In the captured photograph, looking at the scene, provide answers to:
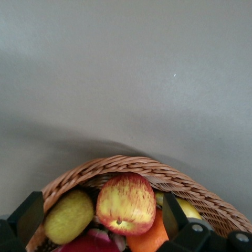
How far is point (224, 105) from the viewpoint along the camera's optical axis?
0.955ft

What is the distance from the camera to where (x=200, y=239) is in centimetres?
9.7

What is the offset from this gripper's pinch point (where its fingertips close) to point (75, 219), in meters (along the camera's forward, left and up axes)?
(0.063, 0.039, -0.042)

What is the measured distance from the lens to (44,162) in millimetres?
278

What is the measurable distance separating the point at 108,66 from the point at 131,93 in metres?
0.045

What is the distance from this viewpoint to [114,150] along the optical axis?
286 millimetres

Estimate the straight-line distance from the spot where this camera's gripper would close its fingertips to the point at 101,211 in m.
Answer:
0.068

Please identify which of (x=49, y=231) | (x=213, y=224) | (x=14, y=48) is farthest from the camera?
(x=213, y=224)

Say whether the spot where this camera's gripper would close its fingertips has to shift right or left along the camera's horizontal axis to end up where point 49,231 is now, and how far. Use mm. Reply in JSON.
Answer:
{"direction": "left", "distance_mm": 69}

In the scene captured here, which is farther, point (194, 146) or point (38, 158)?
point (194, 146)

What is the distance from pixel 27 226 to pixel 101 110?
17.6 cm

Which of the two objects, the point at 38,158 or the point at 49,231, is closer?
the point at 49,231

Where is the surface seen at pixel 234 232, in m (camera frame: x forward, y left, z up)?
(0.103, -0.054, -0.054)

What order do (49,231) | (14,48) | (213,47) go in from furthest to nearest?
(213,47) → (14,48) → (49,231)

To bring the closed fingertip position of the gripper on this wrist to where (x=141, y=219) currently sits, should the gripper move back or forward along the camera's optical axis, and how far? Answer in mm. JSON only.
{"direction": "forward", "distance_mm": 54}

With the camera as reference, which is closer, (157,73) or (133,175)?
(133,175)

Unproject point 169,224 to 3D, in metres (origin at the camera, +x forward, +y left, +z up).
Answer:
(0.133, -0.028, -0.064)

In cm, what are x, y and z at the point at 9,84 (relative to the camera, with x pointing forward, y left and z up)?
(25.3, 14.9, 5.3)

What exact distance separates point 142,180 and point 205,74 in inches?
6.47

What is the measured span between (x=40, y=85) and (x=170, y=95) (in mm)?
172

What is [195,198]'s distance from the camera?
0.843ft

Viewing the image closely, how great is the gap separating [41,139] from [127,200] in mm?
143

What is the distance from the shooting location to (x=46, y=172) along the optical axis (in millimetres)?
281

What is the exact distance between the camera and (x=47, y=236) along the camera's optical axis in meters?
0.251

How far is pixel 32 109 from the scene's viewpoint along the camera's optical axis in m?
0.262

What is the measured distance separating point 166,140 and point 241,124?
11.1 cm

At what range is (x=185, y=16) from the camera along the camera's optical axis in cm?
26.1
